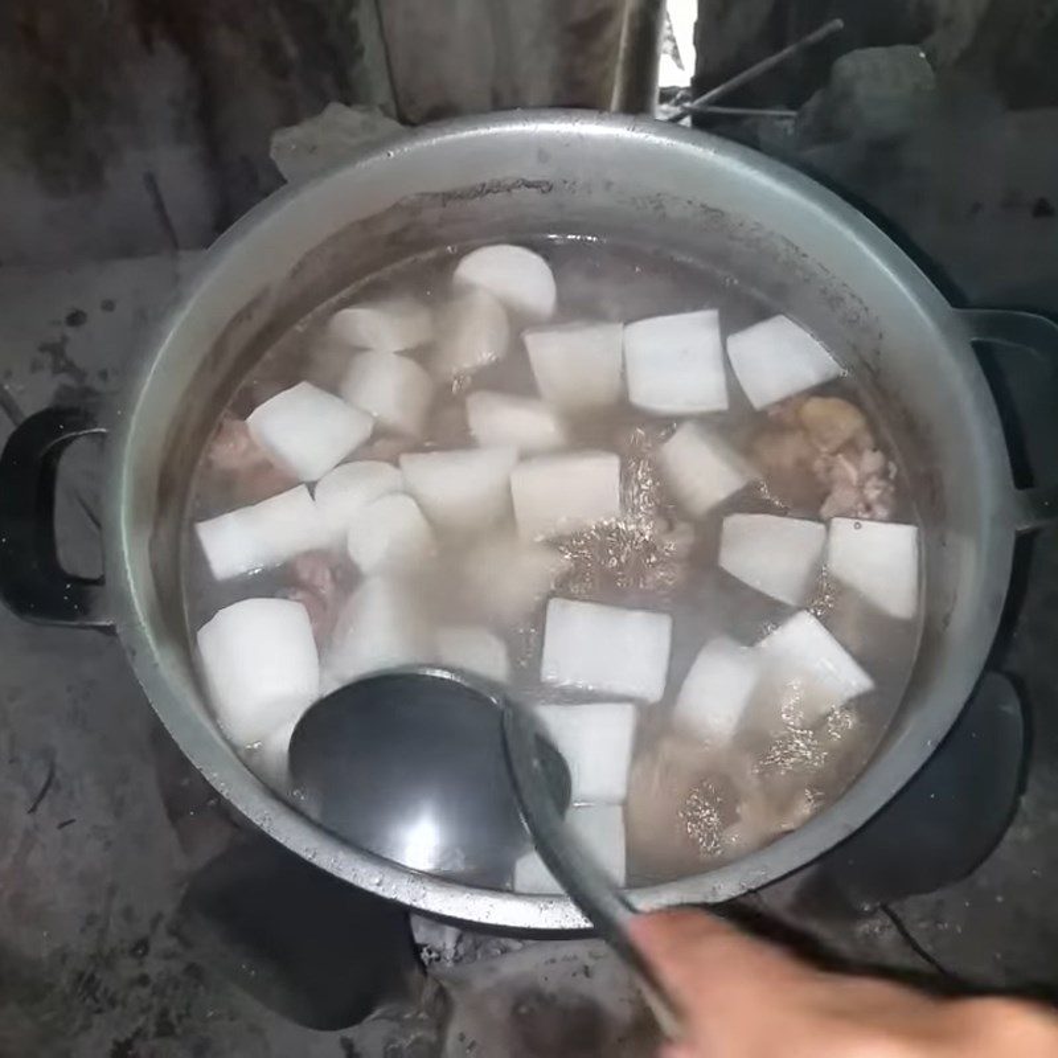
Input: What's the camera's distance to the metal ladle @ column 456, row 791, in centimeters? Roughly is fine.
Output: 70 cm, roughly.
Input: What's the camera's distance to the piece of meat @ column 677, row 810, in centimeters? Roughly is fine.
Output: 72 cm, roughly.
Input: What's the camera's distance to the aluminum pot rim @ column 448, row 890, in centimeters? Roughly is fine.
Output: 63 cm, roughly.
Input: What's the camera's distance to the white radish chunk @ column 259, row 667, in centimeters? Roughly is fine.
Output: 73 cm, roughly.
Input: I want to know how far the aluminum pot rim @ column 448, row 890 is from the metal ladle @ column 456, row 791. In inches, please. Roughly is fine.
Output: Just about 3 in.
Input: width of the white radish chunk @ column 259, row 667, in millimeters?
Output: Close to 50 mm.
